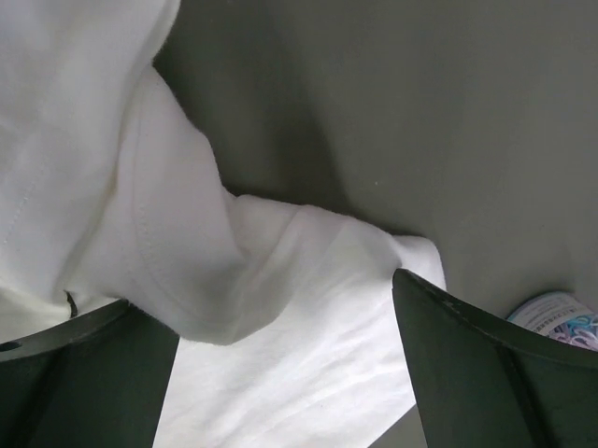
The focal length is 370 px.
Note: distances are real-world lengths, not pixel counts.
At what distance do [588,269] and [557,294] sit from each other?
0.02 metres

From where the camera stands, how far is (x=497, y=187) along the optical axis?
0.16 metres

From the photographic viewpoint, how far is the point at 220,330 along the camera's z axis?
11.5 centimetres

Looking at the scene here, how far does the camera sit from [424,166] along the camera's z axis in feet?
0.50

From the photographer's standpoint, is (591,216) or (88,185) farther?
(591,216)

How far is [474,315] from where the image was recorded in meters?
0.10

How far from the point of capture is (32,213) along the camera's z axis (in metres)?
0.09

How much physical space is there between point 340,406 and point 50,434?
161 millimetres

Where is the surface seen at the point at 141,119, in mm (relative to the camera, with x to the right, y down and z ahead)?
(-42, -29, 97)

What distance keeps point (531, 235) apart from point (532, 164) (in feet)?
0.13

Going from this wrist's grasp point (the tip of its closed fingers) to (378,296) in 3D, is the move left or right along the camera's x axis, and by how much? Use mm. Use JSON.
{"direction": "right", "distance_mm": 38}

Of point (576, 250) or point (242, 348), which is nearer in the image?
point (242, 348)

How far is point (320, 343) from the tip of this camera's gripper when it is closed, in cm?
4.6

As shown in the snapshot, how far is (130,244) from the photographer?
97mm

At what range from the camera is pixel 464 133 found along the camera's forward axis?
0.15m

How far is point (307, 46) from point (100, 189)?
8.0 centimetres

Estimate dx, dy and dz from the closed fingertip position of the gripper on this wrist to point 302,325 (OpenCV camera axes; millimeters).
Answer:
(5, 23, 13)

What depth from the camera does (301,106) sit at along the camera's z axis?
131 millimetres

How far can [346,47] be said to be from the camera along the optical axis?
0.12 meters

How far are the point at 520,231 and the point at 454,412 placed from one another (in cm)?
11.9

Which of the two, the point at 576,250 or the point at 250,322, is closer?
the point at 250,322

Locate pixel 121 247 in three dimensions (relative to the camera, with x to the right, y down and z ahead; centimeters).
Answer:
(-4.7, 0.6, 9.7)

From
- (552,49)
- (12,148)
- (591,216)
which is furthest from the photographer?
(591,216)

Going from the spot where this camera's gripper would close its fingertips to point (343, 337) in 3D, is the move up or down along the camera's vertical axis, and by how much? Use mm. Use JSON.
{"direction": "down", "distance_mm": 33}

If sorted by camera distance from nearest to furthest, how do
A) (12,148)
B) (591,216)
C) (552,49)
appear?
1. (12,148)
2. (552,49)
3. (591,216)

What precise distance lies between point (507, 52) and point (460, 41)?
2.1 cm

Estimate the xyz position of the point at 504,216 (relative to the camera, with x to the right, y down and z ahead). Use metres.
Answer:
(0.097, -0.005, 0.172)
